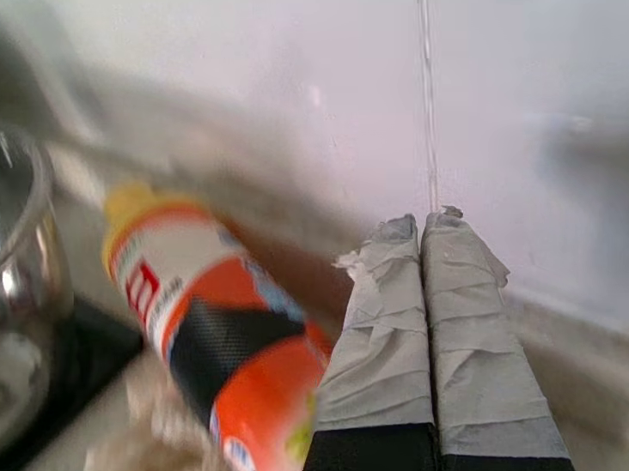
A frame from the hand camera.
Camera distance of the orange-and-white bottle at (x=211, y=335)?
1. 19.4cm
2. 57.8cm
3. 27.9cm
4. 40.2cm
1
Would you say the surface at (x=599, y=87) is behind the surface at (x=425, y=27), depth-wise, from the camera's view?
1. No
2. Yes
1
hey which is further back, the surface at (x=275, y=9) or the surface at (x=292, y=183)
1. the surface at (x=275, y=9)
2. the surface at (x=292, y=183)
2
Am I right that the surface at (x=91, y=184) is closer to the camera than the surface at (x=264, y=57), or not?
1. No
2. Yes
1
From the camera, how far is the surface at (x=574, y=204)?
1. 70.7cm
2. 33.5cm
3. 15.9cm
3
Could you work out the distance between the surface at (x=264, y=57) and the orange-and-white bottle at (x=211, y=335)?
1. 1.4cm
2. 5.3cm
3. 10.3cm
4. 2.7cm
3
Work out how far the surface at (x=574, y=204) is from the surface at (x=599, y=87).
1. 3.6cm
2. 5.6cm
1
